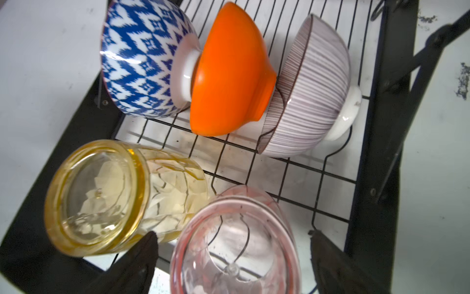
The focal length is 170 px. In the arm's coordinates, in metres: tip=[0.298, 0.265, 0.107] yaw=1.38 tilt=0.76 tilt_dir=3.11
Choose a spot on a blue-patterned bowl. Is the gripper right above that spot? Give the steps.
Blue-patterned bowl: pixel (142, 58)
Going straight down, the gripper lands at: (245, 217)
Error right in the picture ≈ -0.068 m
Error up in the picture ≈ 0.117 m
Picture right, in the arm's axes = (cos(yaw), sin(yaw)) = (cos(1.38), sin(1.38)) = (0.190, 0.982)
Picture up, in the arm's axes = (-sin(yaw), cos(yaw)) = (-0.982, 0.190)
Move = error right × picture right + error up × picture up = -0.068 × (0.190, 0.982) + 0.117 × (-0.982, 0.190) = (-0.128, -0.045) m
Goal = tip + move = (0.298, 0.265) + (-0.128, -0.045) = (0.170, 0.220) m
Distance to move = √((-0.128)² + (-0.045)²) = 0.136 m
Lined up (within 0.02 m)? 0.136 ≥ 0.02, so no
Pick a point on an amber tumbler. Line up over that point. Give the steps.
Amber tumbler: pixel (101, 196)
Going straight down, the gripper lands at: (245, 217)
Error right in the picture ≈ -0.076 m
Error up in the picture ≈ 0.022 m
Picture right, in the arm's axes = (cos(yaw), sin(yaw)) = (cos(1.38), sin(1.38)) = (0.190, 0.982)
Picture up, in the arm's axes = (-sin(yaw), cos(yaw)) = (-0.982, 0.190)
Move = error right × picture right + error up × picture up = -0.076 × (0.190, 0.982) + 0.022 × (-0.982, 0.190) = (-0.036, -0.070) m
Goal = tip + move = (0.298, 0.265) + (-0.036, -0.070) = (0.262, 0.195) m
Distance to move = √((-0.036)² + (-0.070)²) = 0.079 m
Lined up before the move (within 0.02 m)? 0.079 ≥ 0.02, so no
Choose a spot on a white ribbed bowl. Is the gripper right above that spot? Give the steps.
White ribbed bowl: pixel (310, 89)
Going straight down, the gripper lands at: (245, 217)
Error right in the picture ≈ 0.049 m
Error up in the picture ≈ 0.079 m
Picture right, in the arm's axes = (cos(yaw), sin(yaw)) = (cos(1.38), sin(1.38)) = (0.190, 0.982)
Picture up, in the arm's axes = (-sin(yaw), cos(yaw)) = (-0.982, 0.190)
Move = error right × picture right + error up × picture up = 0.049 × (0.190, 0.982) + 0.079 × (-0.982, 0.190) = (-0.068, 0.063) m
Goal = tip + move = (0.298, 0.265) + (-0.068, 0.063) = (0.230, 0.328) m
Distance to move = √((-0.068)² + 0.063²) = 0.093 m
Lined up (within 0.02 m)? 0.093 ≥ 0.02, so no
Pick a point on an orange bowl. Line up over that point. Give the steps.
Orange bowl: pixel (229, 71)
Going straight down, the gripper lands at: (245, 217)
Error right in the picture ≈ -0.001 m
Error up in the picture ≈ 0.099 m
Picture right, in the arm's axes = (cos(yaw), sin(yaw)) = (cos(1.38), sin(1.38)) = (0.190, 0.982)
Picture up, in the arm's axes = (-sin(yaw), cos(yaw)) = (-0.982, 0.190)
Move = error right × picture right + error up × picture up = -0.001 × (0.190, 0.982) + 0.099 × (-0.982, 0.190) = (-0.097, 0.018) m
Goal = tip + move = (0.298, 0.265) + (-0.097, 0.018) = (0.201, 0.283) m
Distance to move = √((-0.097)² + 0.018²) = 0.099 m
Lined up before the move (within 0.02 m)? 0.099 ≥ 0.02, so no
